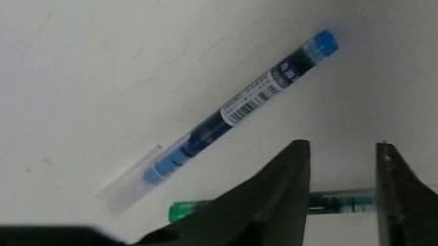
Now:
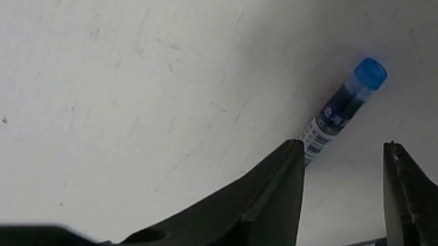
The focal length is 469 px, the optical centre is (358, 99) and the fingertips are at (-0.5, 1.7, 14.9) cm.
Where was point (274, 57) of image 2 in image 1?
[250, 15]
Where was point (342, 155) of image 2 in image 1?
[283, 107]
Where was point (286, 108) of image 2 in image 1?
[247, 58]
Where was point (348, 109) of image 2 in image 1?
[301, 68]
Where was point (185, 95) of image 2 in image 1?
[162, 27]
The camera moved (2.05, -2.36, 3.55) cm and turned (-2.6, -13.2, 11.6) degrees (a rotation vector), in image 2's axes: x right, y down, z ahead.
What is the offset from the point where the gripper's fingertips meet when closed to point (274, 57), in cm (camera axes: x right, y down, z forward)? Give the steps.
Match in image 1: (250, 15)
Lens distortion: small
With the camera's turn undone = (250, 15) rotated by (2.6, 13.2, -11.6) degrees = (342, 8)
Disparity in x = 342 − 274 = 68 px
Pixels from centre = 342 − 358 = -16 px
Depth = (focal length × move right − pixels from centre × move ahead) ÷ disparity = (469 × 2.05 − (-16) × 3.55) ÷ 68 = (961.45 − (-56.8)) ÷ 68 = 1018.25 ÷ 68 = 15.0 cm
Right of the camera = (x − centre x) × depth ÷ focal length = (274 − 358) × 15.0 ÷ 469 = -2.7 cm
Down from the camera = (y − centre y) × depth ÷ focal length = (57 − 99) × 15.0 ÷ 469 = -1.3 cm
From the fingertips = (right, down, depth) − fingertips = (-2.7, -1.3, 15.0) − (-0.5, 1.7, 14.9) = (-2.2, -3.0, 0.1) cm
If I closed now, would that point be between the fingertips? no
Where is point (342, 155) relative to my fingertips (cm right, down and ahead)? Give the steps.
Match in image 1: (283, 107)
Lens distortion: small
With the camera's turn undone = (283, 107) rotated by (2.6, 13.2, -11.6) degrees = (392, 90)
Disparity in y = 90 − 155 = -65 px
Pixels from centre = 90 − 99 = -9 px
Depth = (focal length × move down − pixels from centre × move ahead) ÷ disparity = (469 × (-2.36) − (-9) × 3.55) ÷ (-65) = (-1106.84 − (-31.95)) ÷ (-65) = -1074.89 ÷ (-65) = 16.5 cm
Right of the camera = (x − centre x) × depth ÷ focal length = (342 − 358) × 16.5 ÷ 469 = -0.6 cm
Down from the camera = (y − centre y) × depth ÷ focal length = (155 − 99) × 16.5 ÷ 469 = 2.0 cm
From the fingertips = (right, down, depth) − fingertips = (-0.6, 2.0, 16.5) − (-0.5, 1.7, 14.9) = (-0.1, 0.3, 1.6) cm
If I closed now, would that point be between the fingertips? maybe
